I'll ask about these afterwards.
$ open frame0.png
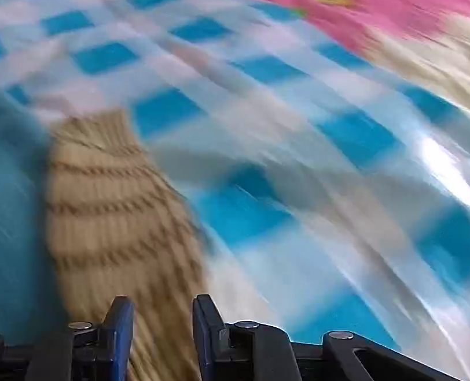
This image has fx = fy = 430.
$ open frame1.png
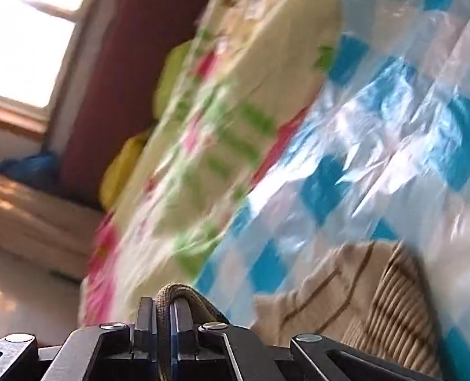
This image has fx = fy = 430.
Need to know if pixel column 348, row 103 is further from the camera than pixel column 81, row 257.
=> no
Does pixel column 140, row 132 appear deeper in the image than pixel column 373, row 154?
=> yes
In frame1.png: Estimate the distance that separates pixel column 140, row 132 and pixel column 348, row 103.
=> 72.3 inches
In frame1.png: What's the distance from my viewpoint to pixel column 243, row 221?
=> 20.7 inches
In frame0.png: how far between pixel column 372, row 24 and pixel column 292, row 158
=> 12.1 inches
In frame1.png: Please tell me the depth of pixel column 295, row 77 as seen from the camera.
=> 19.8 inches
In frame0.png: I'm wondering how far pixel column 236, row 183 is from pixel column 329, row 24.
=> 11.5 inches
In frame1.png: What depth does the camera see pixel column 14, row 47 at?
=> 85.1 inches
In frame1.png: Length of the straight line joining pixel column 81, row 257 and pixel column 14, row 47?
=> 51.3 inches
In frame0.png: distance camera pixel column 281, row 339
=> 3.6 inches
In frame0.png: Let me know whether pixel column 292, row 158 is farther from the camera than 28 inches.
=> no
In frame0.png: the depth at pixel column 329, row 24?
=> 19.1 inches
